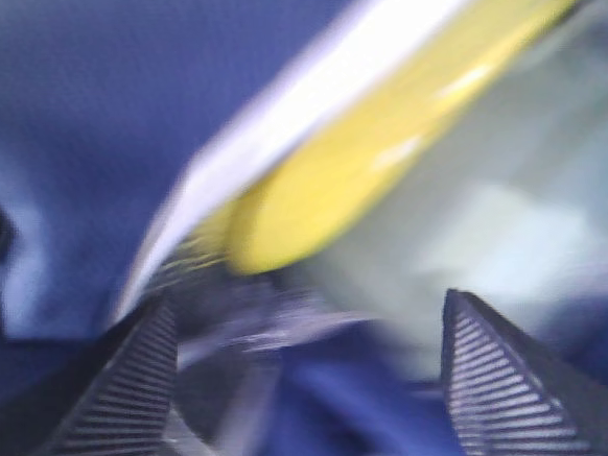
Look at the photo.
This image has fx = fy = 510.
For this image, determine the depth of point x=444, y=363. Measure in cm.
12.0
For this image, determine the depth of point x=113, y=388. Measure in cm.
8.9
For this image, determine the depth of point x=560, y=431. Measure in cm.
7.1
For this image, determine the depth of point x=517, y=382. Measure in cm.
8.5
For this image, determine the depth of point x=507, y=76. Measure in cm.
23.6
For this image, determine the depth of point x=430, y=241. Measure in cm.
25.0
